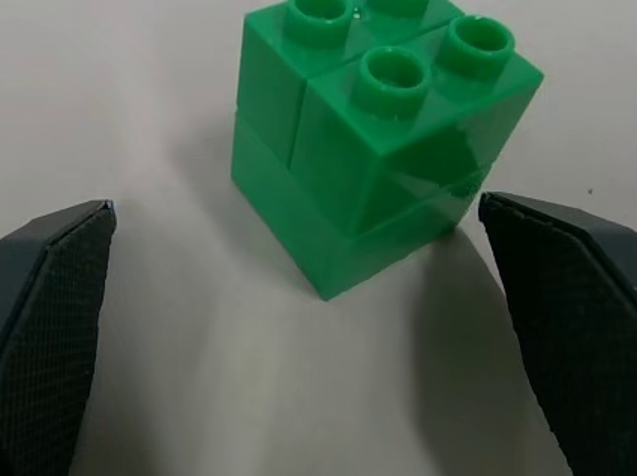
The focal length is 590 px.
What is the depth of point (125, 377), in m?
0.090
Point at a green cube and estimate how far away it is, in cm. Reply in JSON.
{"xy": [384, 124], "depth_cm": 7.5}
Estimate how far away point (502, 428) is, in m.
0.089
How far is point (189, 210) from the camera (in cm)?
11.1
